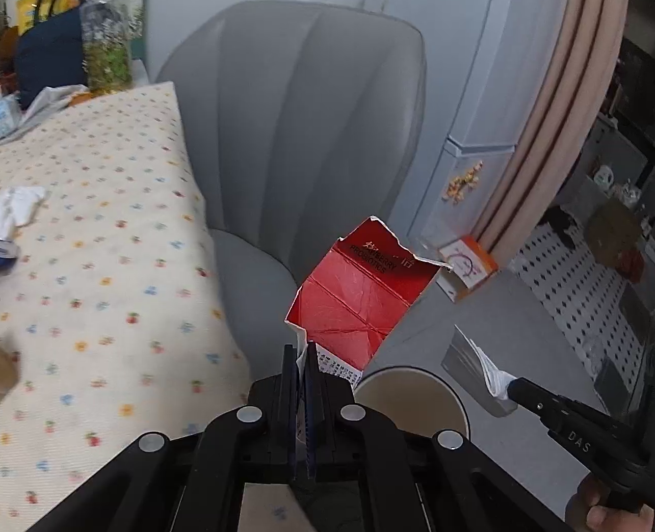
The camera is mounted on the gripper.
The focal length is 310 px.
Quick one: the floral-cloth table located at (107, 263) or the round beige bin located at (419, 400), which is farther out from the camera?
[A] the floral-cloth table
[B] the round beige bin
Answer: [B]
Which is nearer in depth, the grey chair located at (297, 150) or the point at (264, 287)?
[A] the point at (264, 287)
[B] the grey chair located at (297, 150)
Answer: [B]
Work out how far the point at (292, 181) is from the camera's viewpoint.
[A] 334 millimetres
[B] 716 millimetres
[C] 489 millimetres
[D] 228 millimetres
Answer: [C]
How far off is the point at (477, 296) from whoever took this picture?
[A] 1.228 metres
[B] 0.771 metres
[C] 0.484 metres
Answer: [A]
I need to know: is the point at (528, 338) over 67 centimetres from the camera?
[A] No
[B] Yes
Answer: [B]
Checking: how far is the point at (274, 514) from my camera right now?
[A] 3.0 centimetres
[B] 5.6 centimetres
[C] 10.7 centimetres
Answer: [C]
